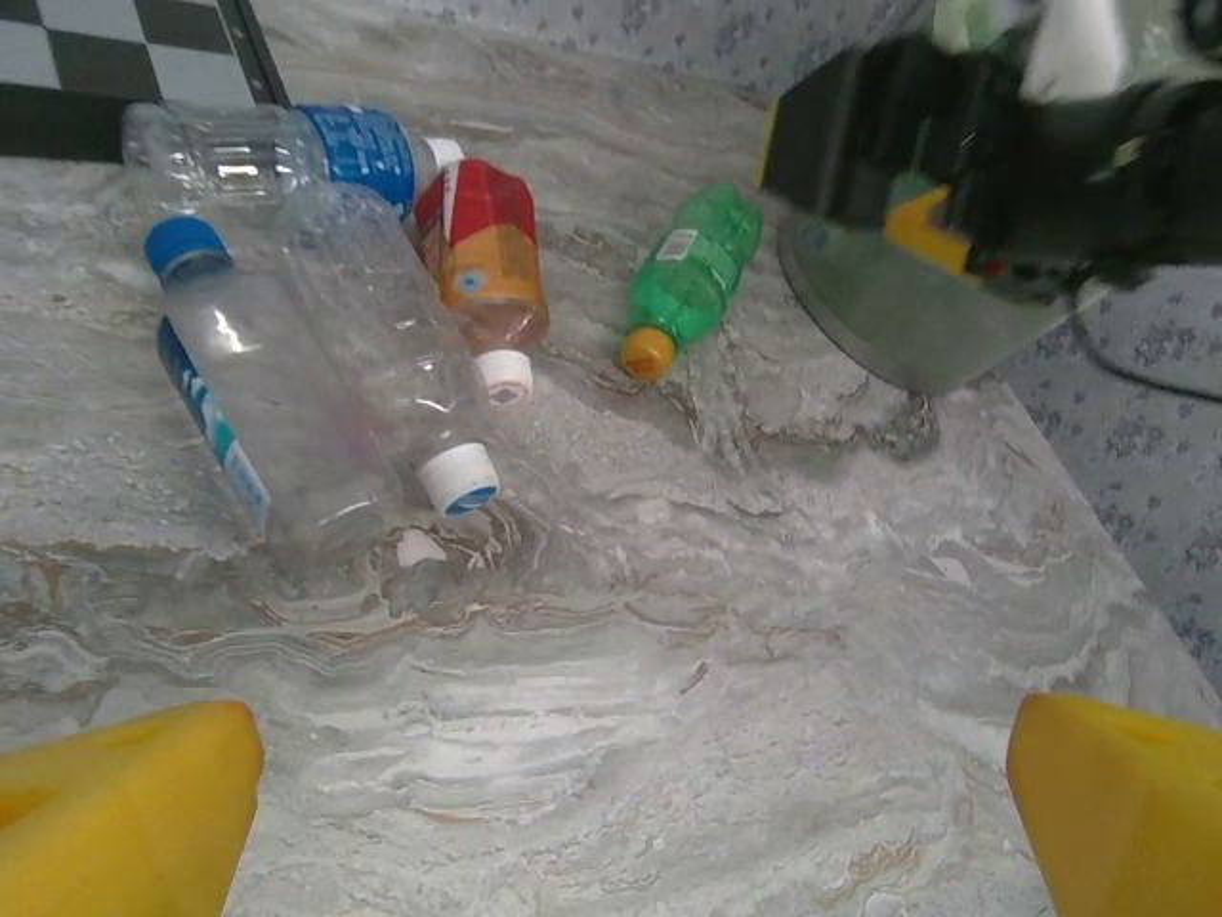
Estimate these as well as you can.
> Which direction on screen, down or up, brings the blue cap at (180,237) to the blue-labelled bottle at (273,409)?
down
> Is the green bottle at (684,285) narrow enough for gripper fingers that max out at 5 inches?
Yes
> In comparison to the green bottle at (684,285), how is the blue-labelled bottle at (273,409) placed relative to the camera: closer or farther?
closer
